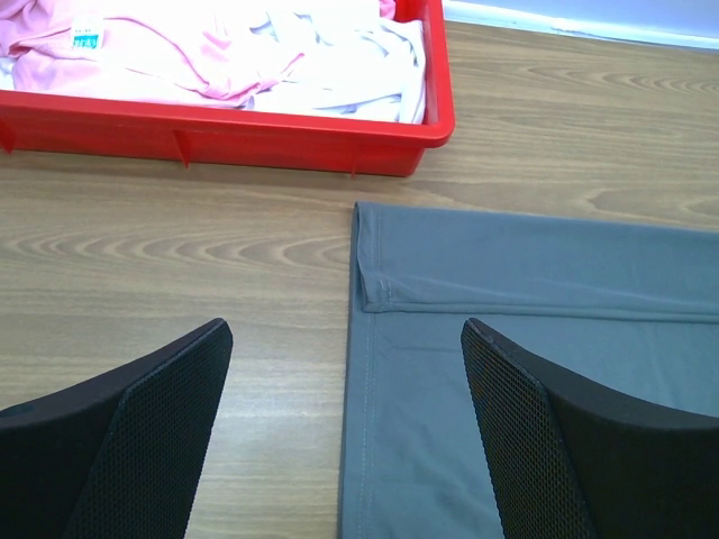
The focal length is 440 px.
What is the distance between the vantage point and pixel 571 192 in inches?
17.05

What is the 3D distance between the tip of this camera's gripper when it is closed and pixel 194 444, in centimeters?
5.7

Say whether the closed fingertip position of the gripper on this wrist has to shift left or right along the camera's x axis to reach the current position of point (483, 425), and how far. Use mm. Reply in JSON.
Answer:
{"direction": "right", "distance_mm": 41}

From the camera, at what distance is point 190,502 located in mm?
117

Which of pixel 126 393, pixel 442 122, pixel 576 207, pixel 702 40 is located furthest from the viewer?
pixel 702 40

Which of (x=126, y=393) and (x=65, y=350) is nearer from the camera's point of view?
(x=126, y=393)

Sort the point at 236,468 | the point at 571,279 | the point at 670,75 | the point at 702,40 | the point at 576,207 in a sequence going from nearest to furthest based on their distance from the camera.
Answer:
the point at 236,468 < the point at 571,279 < the point at 576,207 < the point at 670,75 < the point at 702,40

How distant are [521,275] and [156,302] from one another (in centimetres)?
30.5

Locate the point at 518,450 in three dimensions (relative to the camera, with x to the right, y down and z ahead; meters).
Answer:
(0.035, 0.040, 0.098)

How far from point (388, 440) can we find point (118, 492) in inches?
10.21

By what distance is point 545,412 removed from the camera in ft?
0.276

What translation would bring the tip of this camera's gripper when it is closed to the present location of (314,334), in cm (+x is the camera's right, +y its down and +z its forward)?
(-3.2, 2.8, 19.7)

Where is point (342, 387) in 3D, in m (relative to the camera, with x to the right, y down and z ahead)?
(-0.015, 0.086, 0.334)

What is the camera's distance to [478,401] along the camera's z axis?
0.134 metres

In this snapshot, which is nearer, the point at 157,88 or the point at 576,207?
the point at 157,88

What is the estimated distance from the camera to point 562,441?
7.6cm

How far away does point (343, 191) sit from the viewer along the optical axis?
401 mm

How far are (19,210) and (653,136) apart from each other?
621 mm

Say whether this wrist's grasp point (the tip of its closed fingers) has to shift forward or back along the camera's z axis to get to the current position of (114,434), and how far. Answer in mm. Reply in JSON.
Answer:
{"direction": "back", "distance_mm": 68}

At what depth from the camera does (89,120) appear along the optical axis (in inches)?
12.67

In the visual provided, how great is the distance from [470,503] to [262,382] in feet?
0.570

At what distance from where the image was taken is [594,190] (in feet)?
1.437

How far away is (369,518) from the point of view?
30.0 cm

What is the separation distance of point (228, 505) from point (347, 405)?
104mm

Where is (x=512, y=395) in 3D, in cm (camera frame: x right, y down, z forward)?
(3.5, 2.8, 10.2)

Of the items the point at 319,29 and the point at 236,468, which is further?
the point at 319,29

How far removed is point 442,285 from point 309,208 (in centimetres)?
13.4
